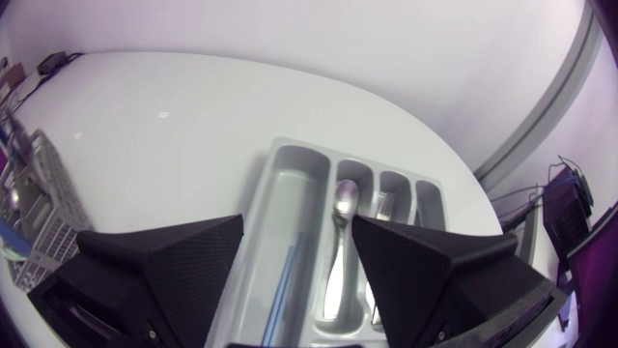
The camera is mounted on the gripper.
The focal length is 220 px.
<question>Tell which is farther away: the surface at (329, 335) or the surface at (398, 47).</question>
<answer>The surface at (398, 47).</answer>
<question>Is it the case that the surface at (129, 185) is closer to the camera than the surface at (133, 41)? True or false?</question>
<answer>True.</answer>
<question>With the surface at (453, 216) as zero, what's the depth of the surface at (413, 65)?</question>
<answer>5.5 inches.</answer>
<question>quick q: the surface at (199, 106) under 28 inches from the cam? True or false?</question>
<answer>True.</answer>
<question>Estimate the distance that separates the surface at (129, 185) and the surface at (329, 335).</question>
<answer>13.7 inches.</answer>
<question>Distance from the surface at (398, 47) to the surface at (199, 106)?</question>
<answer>19.4 inches.</answer>
